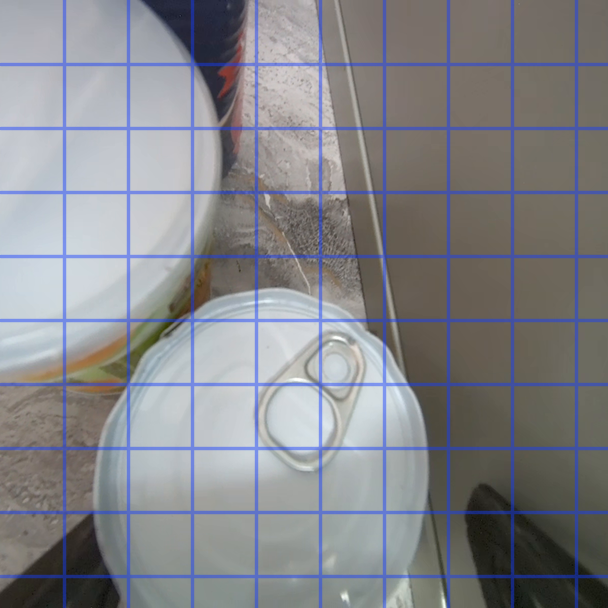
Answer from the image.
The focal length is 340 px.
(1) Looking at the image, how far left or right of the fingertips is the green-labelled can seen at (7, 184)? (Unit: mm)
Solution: left: 44 millimeters
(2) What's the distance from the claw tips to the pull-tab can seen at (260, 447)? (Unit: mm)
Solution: 29 millimeters
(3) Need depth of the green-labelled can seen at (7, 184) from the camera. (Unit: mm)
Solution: 52 millimeters
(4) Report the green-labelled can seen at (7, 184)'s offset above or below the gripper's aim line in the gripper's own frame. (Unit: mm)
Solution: up: 81 millimeters
